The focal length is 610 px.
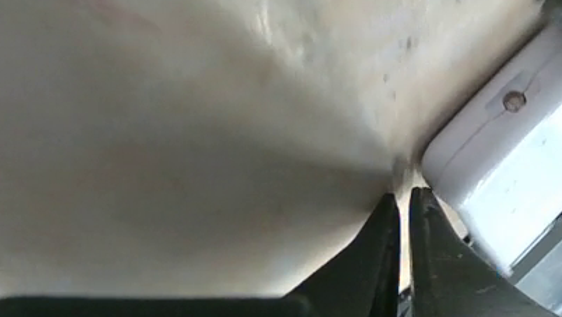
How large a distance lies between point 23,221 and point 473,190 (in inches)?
3.46

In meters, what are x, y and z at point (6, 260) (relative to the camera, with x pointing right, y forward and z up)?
(-0.033, 0.084, -0.013)

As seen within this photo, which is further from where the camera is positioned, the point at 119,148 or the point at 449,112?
the point at 449,112

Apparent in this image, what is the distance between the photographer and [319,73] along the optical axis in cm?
9.5

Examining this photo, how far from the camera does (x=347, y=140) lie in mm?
115

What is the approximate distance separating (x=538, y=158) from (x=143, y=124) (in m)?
0.097

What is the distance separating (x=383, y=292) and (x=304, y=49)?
1.46 inches

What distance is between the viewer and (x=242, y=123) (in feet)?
0.304

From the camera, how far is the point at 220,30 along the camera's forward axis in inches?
3.03

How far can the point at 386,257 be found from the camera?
101 mm

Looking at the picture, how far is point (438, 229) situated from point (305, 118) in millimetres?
36

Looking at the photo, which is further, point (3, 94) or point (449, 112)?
point (449, 112)

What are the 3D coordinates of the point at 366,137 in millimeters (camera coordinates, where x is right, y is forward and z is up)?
(17, 119, 4)

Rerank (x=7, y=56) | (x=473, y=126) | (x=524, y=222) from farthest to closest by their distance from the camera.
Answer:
(x=524, y=222), (x=473, y=126), (x=7, y=56)

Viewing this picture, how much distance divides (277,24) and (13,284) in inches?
1.91

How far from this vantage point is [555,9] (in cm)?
11.6

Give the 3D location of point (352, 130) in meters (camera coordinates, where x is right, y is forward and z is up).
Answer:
(0.014, 0.113, 0.005)

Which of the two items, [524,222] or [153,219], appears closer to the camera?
[153,219]

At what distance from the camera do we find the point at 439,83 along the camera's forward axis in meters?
0.121

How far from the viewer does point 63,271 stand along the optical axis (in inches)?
3.64

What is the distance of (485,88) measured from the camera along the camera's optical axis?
13.1 cm

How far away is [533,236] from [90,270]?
129mm

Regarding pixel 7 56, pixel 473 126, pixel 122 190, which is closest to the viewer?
pixel 7 56
